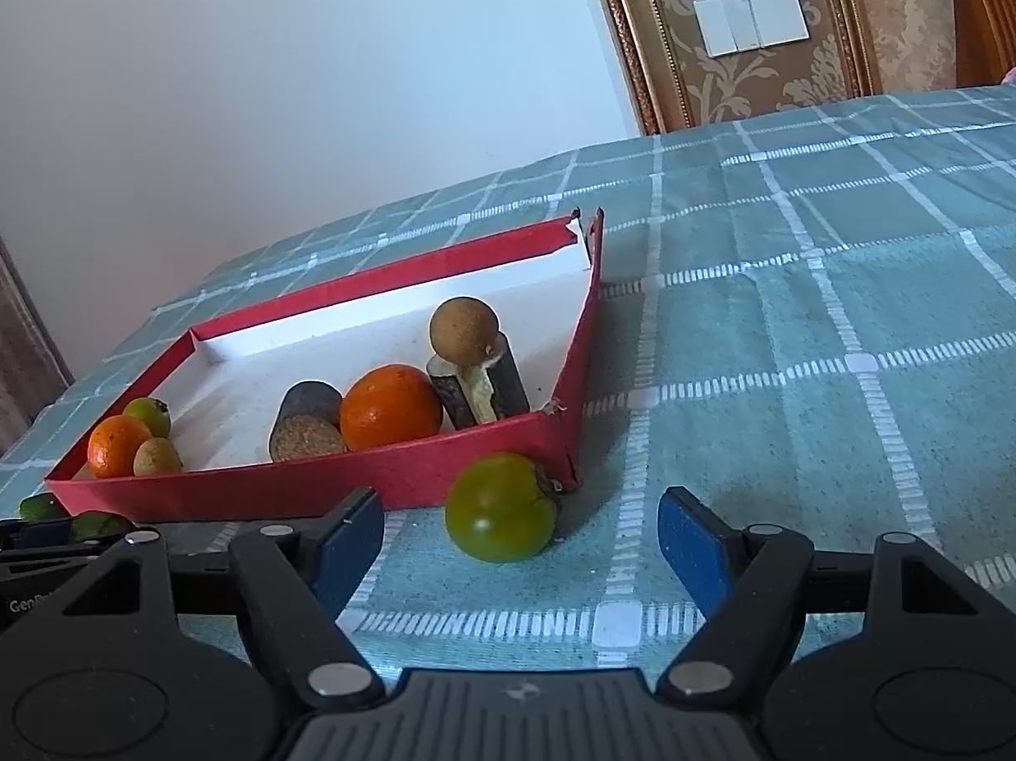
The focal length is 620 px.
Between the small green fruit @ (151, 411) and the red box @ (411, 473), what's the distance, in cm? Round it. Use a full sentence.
In the real scene, the small green fruit @ (151, 411) and the red box @ (411, 473) are separated by 23 centimeters, point to point.

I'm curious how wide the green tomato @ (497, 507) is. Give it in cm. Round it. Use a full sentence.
The span of the green tomato @ (497, 507) from edge to edge is 3 centimeters.

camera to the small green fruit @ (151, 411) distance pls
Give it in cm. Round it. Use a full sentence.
Looking through the camera, the small green fruit @ (151, 411) is about 33 centimeters away.

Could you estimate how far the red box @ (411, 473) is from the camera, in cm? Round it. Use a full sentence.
The distance between the lens and the red box @ (411, 473) is 21 centimeters.

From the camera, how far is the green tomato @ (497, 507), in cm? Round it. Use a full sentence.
In camera coordinates, the green tomato @ (497, 507) has a depth of 17 centimeters.

